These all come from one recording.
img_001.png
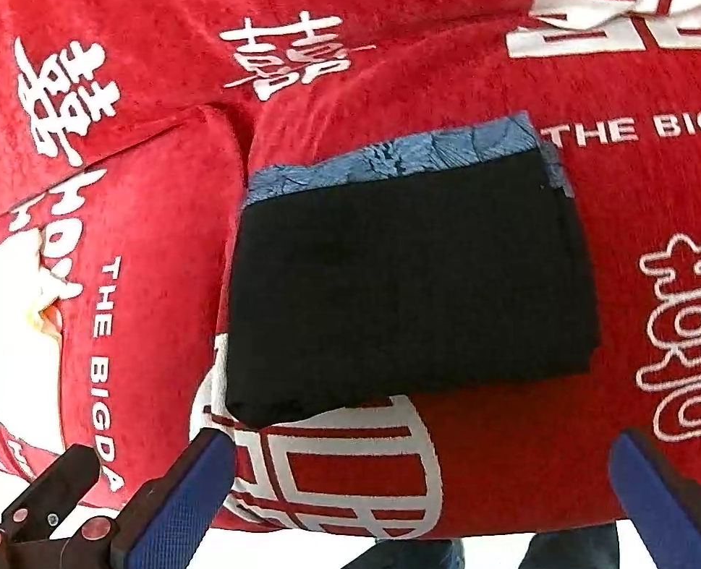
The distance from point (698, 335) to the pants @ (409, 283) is 25 cm.
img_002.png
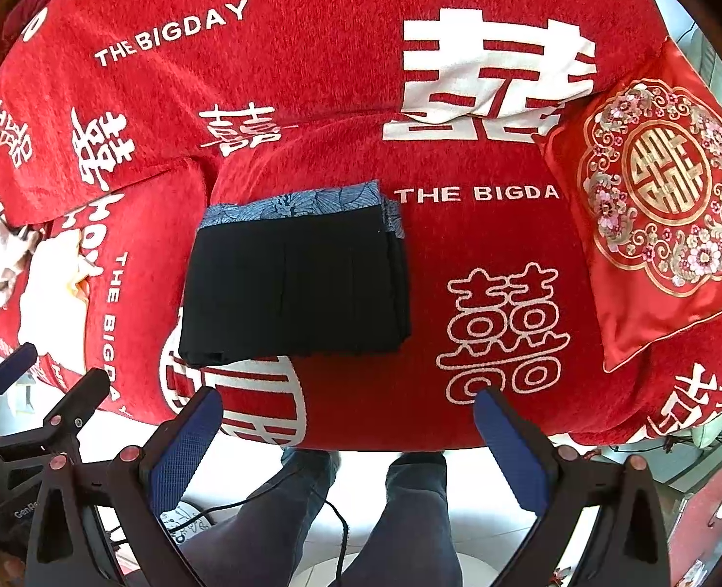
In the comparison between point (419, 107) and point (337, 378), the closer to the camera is point (337, 378).
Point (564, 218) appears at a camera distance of 38 cm.
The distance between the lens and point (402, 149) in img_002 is 44 cm.
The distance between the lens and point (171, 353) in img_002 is 41 cm.
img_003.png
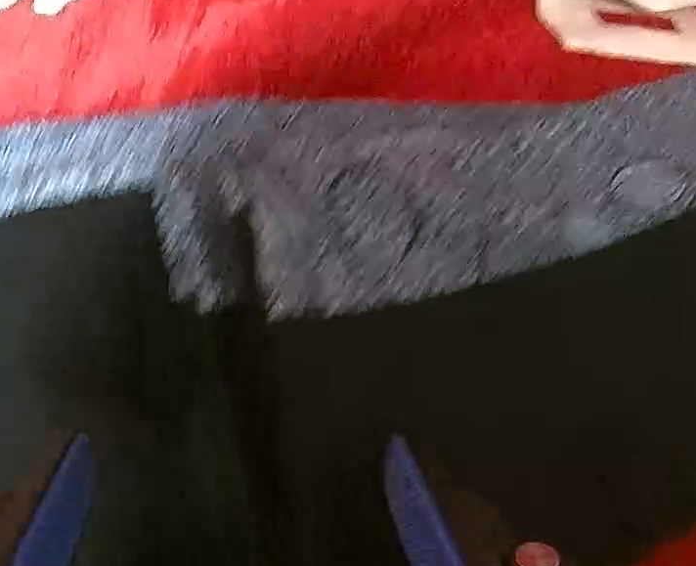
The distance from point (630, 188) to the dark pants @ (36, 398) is 26 cm.
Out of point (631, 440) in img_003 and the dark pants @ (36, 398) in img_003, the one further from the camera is point (631, 440) in img_003.
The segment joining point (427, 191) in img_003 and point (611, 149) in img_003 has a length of 10 cm.
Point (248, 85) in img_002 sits 37 cm from the camera.
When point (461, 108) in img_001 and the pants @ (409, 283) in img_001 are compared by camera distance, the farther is point (461, 108) in img_001.
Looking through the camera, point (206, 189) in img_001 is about 53 cm away.
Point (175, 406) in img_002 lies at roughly 41 cm from the camera.
